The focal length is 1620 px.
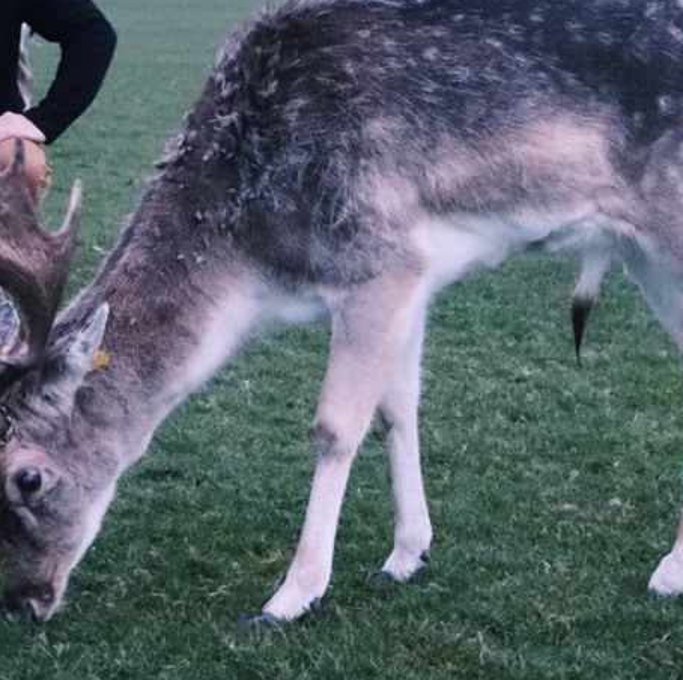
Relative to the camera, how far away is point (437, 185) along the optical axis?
5460 mm

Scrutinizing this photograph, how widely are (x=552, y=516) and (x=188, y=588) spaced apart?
157cm

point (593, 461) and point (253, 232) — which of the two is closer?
point (253, 232)

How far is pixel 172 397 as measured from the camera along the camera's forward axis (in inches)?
214

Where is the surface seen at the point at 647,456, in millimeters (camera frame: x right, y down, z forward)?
(1336, 506, 7198)

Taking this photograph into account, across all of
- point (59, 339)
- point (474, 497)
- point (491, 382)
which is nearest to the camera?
point (59, 339)

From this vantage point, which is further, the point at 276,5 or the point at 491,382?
the point at 491,382

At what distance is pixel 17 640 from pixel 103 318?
106cm

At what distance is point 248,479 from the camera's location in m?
6.77

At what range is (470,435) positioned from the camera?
7480 millimetres

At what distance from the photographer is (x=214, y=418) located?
7.60 m

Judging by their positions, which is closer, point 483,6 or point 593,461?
point 483,6

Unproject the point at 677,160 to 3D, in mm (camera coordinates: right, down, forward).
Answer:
(1123, -602, 5441)

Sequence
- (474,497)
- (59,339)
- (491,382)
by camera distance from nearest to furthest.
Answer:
(59,339), (474,497), (491,382)

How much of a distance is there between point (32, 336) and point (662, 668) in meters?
2.19

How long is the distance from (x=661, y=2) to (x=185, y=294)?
193 cm

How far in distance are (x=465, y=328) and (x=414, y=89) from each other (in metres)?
4.20

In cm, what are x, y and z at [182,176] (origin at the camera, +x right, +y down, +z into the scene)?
(-54, -56, 551)

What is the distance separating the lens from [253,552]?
6014mm

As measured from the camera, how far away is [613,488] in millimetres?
6783

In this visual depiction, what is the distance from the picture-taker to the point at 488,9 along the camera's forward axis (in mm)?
5659

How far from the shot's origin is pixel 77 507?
17.2 feet

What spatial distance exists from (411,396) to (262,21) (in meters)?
1.46
